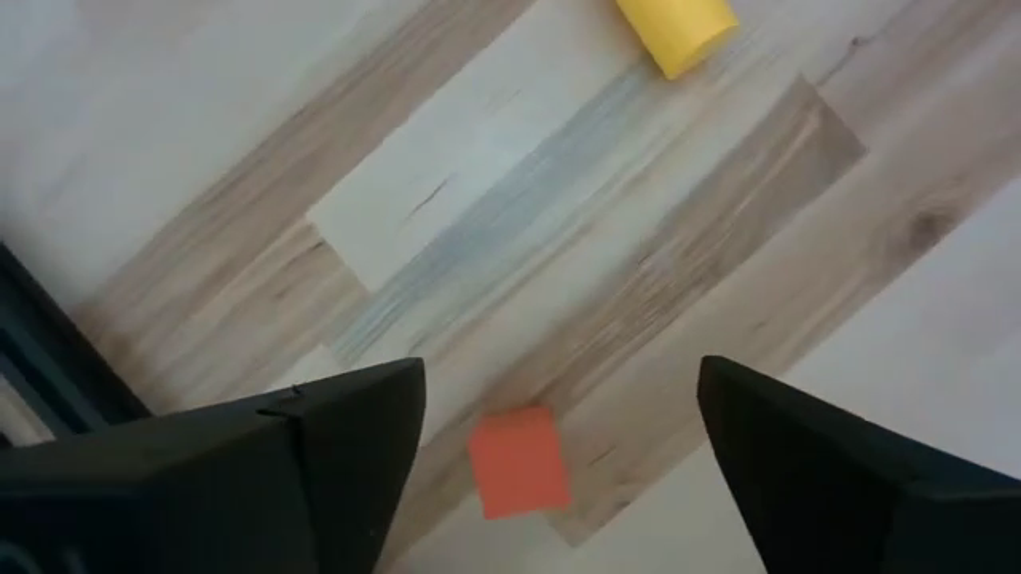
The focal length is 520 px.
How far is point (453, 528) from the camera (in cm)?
21.2
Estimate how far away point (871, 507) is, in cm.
6.2
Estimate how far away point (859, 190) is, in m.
0.20
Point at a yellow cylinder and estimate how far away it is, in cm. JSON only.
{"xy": [678, 31], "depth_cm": 17.6}
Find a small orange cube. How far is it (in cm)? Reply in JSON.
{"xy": [519, 459], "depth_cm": 18.0}
